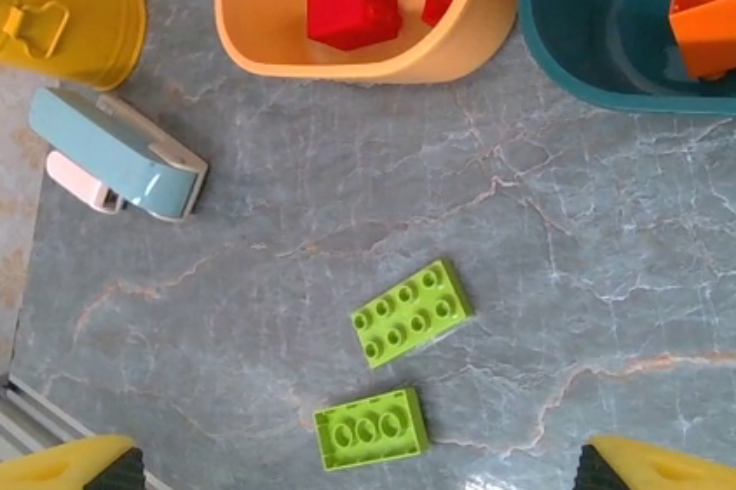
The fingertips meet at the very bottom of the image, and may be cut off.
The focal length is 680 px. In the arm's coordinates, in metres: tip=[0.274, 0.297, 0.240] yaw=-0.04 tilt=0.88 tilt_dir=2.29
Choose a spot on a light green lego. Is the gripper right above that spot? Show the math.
Light green lego: at (377, 429)
Where the gripper would land: (724, 361)
Offset right in the image ≈ -0.162 m
Offset up in the image ≈ -0.040 m
Image right, in the arm's axes = (cos(yaw), sin(yaw)) = (cos(-0.04), sin(-0.04)) = (0.999, -0.040)
Image up, in the arm's axes = (-sin(yaw), cos(yaw)) = (0.040, 0.999)
Move = offset right * image right + offset up * image up = -0.162 * (0.999, -0.040) + (-0.040) * (0.040, 0.999) = (-0.163, -0.033) m
Goal = tip + move = (0.274, 0.297) + (-0.163, -0.033) = (0.111, 0.264) m
Length of the move = sqrt((-0.163)^2 + (-0.033)^2) = 0.166 m
Lined up (within 0.02 m)? 0.166 >= 0.02, so no
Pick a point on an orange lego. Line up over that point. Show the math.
Orange lego: at (722, 11)
Where the gripper would land: (724, 361)
Offset right in the image ≈ 0.015 m
Offset up in the image ≈ 0.127 m
Image right, in the arm's axes = (cos(yaw), sin(yaw)) = (cos(-0.04), sin(-0.04)) = (0.999, -0.040)
Image up, in the arm's axes = (-sin(yaw), cos(yaw)) = (0.040, 0.999)
Move = offset right * image right + offset up * image up = 0.015 * (0.999, -0.040) + 0.127 * (0.040, 0.999) = (0.020, 0.126) m
Goal = tip + move = (0.274, 0.297) + (0.020, 0.126) = (0.294, 0.423) m
Length of the move = sqrt(0.020^2 + 0.126^2) = 0.128 m
Already lined up (within 0.02 m)? 0.128 >= 0.02, so no
